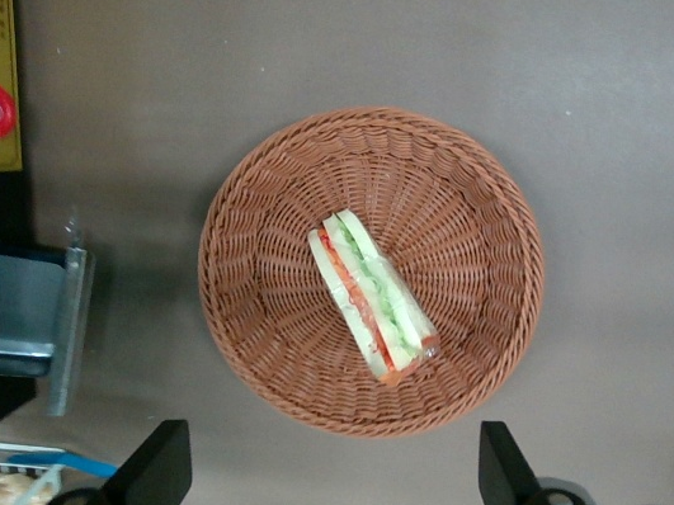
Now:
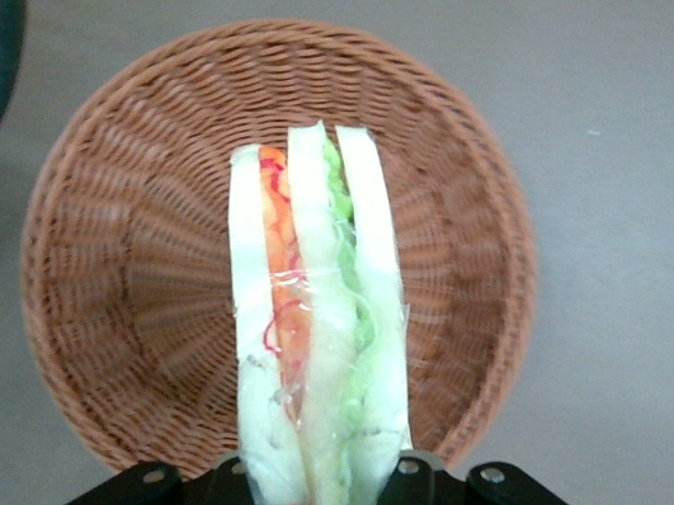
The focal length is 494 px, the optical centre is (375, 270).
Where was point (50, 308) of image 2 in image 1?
[231, 333]
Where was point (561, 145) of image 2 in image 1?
[542, 128]
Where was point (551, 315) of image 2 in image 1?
[557, 251]
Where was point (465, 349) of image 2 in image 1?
[500, 294]
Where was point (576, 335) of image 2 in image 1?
[578, 261]
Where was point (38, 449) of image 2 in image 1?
[239, 413]
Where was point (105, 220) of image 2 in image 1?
[242, 267]
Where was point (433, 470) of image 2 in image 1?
on the gripper
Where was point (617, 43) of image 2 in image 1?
[570, 39]
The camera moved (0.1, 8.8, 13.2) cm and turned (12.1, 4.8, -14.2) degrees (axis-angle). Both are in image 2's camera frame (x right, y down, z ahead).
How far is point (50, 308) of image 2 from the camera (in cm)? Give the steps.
In image 1: (231, 333)
Lens distortion: small
With the camera's turn undone = (231, 333) rotated by (-12.1, -4.8, 14.2) degrees = (152, 400)
Disparity in x = 152 - 50 = 102 px
Pixels from centre = 152 - 375 = -223 px
Depth = (focal length * move right - pixels from centre * move ahead) / disparity = (494 * 0.1 - (-223) * 13.2) / 102 = (49.4 - (-2943.6)) / 102 = 2993 / 102 = 29.3 cm
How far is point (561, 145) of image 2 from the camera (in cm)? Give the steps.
In image 1: (542, 128)
Lens distortion: small
With the camera's turn undone = (542, 128) rotated by (-12.1, -4.8, 14.2) degrees = (509, 275)
Disparity in y = 275 - 145 = 130 px
Pixels from centre = 275 - 270 = 5 px
Depth = (focal length * move down - pixels from centre * move ahead) / disparity = (494 * 8.8 - 5 * 13.2) / 130 = (4347.2 - 66) / 130 = 4281.2 / 130 = 32.9 cm
